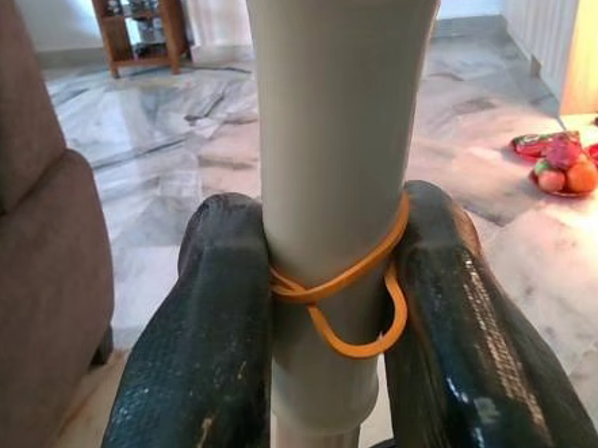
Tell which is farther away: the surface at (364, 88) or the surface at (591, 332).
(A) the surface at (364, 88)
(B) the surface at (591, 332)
B
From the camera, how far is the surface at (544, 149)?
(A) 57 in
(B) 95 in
A
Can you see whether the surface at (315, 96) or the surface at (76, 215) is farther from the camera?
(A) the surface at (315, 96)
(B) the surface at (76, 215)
B
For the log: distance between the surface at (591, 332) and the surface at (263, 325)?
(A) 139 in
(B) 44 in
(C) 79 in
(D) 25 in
B
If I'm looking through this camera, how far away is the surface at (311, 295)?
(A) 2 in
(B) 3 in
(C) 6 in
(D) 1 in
B
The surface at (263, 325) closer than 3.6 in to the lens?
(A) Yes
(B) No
A
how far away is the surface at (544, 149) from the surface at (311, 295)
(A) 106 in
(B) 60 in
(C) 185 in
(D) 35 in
B
